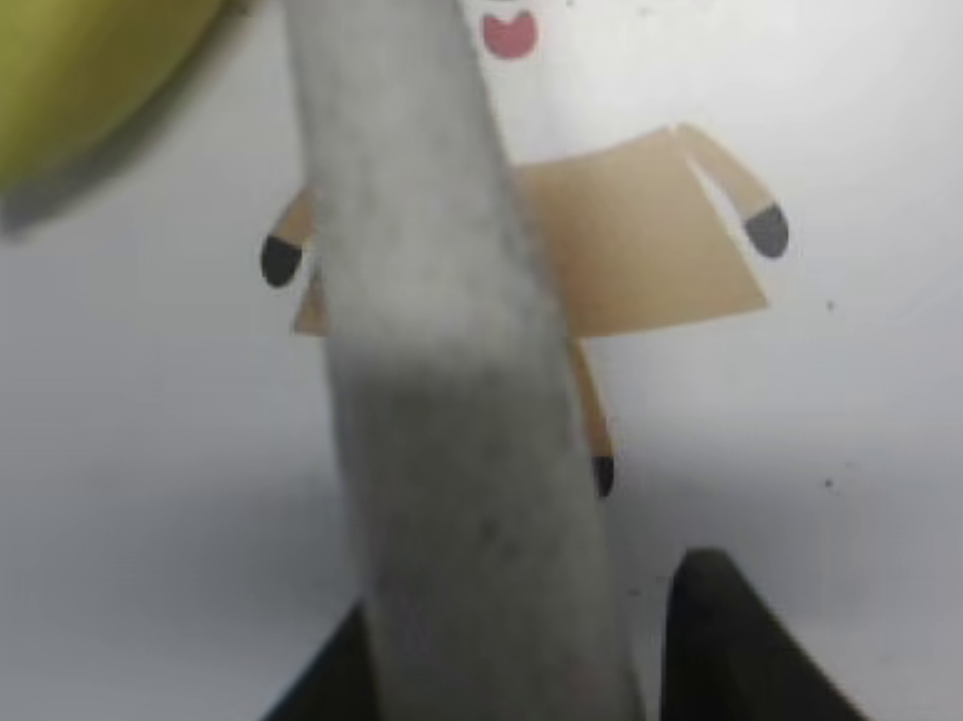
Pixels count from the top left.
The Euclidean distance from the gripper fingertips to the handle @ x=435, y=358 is 48 millimeters.
